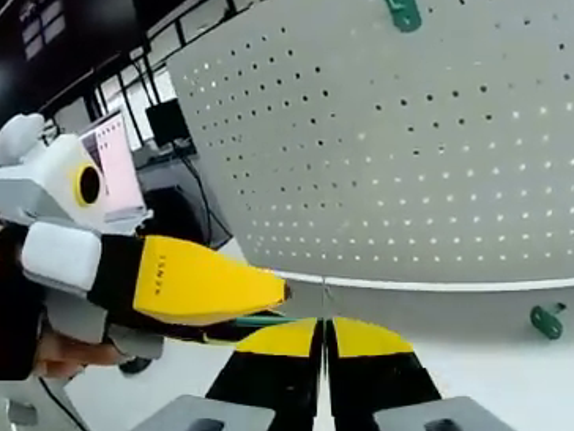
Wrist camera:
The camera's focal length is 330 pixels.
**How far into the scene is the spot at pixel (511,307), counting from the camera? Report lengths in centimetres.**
Roughly 29.4cm

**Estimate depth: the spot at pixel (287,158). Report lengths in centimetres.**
Roughly 39.5cm

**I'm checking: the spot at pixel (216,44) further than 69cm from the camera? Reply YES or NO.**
NO

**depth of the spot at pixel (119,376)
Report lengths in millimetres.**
Roughly 416mm

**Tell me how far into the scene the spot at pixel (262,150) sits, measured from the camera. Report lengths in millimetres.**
Roughly 412mm

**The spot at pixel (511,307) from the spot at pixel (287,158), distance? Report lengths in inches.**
Roughly 12.3in

